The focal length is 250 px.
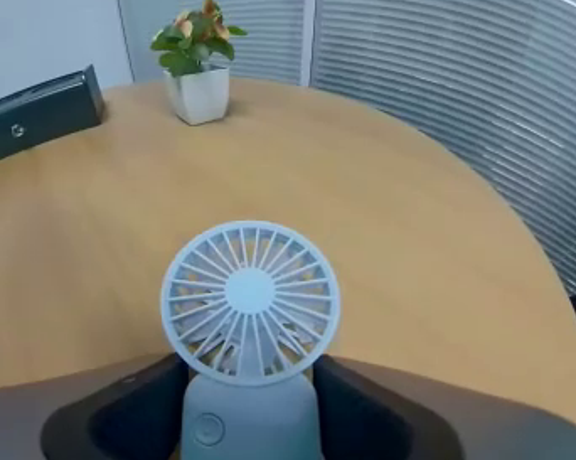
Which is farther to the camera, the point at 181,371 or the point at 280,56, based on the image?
the point at 280,56

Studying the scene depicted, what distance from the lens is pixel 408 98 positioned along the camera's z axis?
61.7 centimetres

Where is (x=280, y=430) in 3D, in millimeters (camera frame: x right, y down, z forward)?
(-1, 66, 72)

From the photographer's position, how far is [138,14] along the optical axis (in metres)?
0.934

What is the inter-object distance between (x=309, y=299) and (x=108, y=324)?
12.4cm

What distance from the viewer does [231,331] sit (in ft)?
0.285

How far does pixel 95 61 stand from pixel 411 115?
5.001 feet

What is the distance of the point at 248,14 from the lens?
0.703 metres

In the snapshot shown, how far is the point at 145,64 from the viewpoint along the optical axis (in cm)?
110.7

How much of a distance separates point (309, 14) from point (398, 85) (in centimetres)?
32.8

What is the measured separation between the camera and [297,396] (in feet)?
0.261

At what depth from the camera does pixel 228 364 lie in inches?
3.25

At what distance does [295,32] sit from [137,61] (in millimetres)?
1038

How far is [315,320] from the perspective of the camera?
9.6cm

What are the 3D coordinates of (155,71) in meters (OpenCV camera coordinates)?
(-0.671, -0.839, 1.096)

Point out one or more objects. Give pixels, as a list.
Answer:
- small fan (250,376)

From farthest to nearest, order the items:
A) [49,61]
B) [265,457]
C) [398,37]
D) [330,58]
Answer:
[49,61] → [330,58] → [398,37] → [265,457]

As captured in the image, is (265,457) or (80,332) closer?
(265,457)
